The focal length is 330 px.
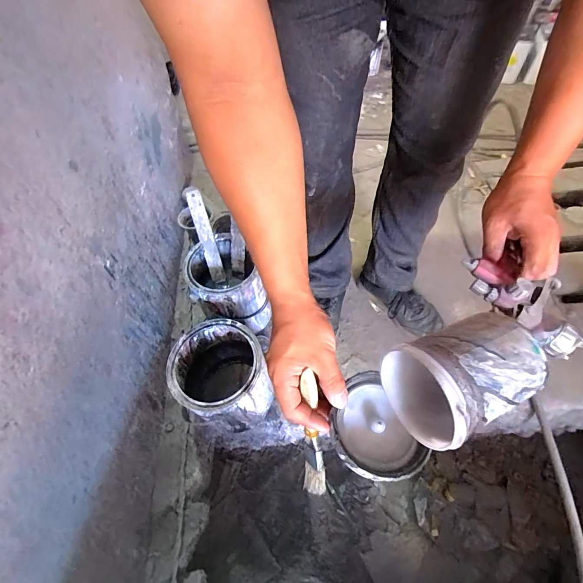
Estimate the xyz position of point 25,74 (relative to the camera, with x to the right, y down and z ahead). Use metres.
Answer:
(-0.329, -0.269, 0.407)

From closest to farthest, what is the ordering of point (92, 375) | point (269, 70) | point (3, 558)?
point (269, 70) < point (3, 558) < point (92, 375)

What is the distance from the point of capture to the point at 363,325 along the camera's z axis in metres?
0.83

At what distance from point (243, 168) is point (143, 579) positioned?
2.229ft

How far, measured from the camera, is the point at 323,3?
39.7cm

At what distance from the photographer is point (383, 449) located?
1.076 feet

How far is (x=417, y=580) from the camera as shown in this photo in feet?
2.36

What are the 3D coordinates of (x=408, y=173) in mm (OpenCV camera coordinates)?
(201, -204, 567)

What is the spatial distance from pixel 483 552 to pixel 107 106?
1253mm

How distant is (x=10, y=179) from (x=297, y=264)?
0.34 m

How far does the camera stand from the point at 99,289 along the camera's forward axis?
0.53m

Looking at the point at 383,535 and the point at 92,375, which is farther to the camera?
the point at 383,535

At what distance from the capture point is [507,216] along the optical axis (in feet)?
1.21

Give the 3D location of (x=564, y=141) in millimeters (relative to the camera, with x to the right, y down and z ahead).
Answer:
(281, -154, 340)

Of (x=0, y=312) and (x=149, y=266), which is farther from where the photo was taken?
(x=149, y=266)

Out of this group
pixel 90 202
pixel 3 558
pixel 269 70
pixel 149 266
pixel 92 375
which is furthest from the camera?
pixel 149 266

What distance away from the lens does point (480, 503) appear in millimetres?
820

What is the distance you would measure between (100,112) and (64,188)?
22.6 centimetres

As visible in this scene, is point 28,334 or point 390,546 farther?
point 390,546

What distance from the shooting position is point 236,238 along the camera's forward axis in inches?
29.03

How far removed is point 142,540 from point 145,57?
1.11 metres

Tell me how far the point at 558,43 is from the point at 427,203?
1.050 feet

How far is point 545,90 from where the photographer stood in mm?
339
